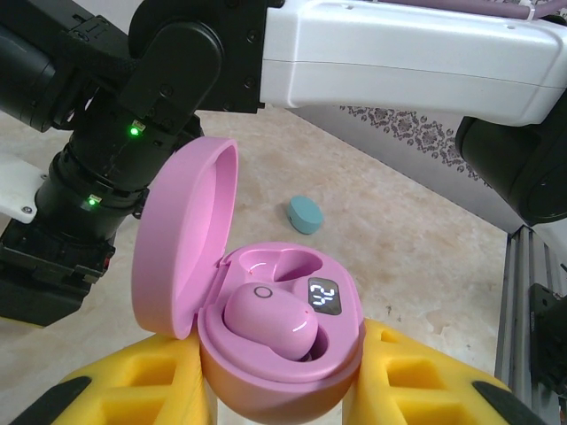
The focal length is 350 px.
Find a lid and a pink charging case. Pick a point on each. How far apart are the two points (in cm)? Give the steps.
Lid: at (201, 223), depth ~ 10.1 cm
Pink charging case: at (186, 279), depth ~ 8.9 cm
Gap across the image ~ 1.4 cm
Depth gap = 10.1 - 8.9 = 1.2 cm
Distance = sqrt(gap across the image**2 + depth gap**2) = sqrt(1.4**2 + 1.2**2) = 1.8 cm
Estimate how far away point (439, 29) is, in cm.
18.1
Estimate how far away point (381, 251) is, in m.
0.499
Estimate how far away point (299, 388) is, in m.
0.066
